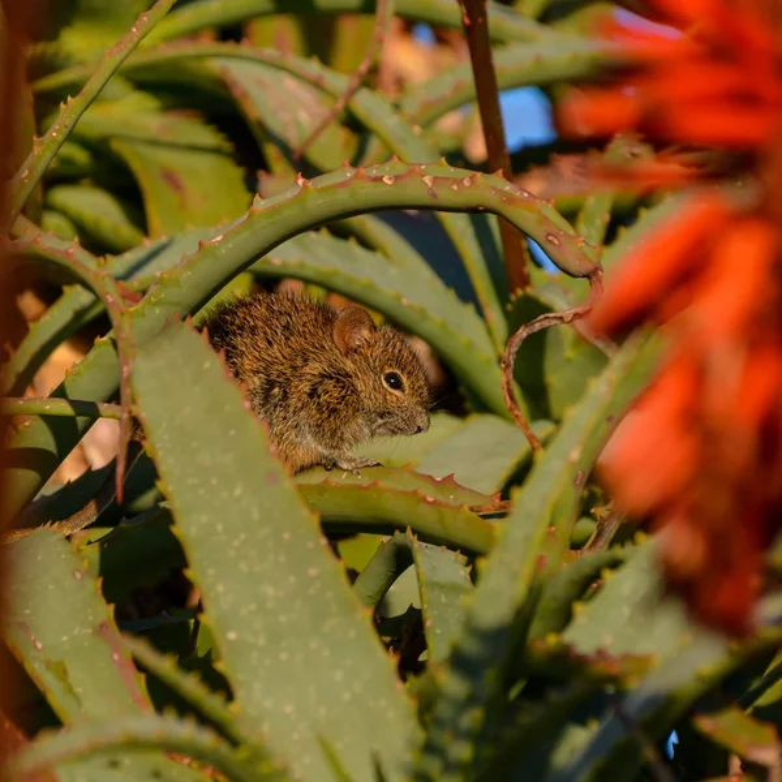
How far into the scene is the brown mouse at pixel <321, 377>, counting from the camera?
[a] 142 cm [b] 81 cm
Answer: b
